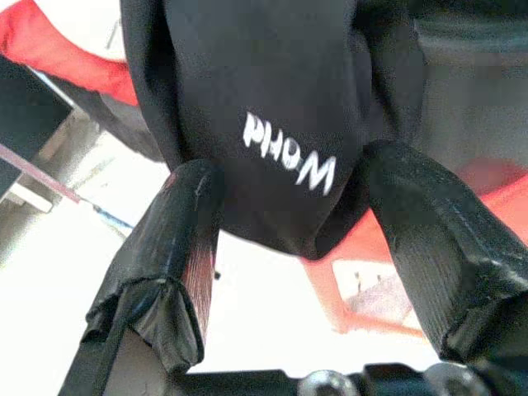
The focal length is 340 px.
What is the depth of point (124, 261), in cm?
6.1
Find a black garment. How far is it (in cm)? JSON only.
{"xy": [275, 91], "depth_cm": 9.1}
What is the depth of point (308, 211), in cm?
11.1
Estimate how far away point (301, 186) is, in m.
0.10
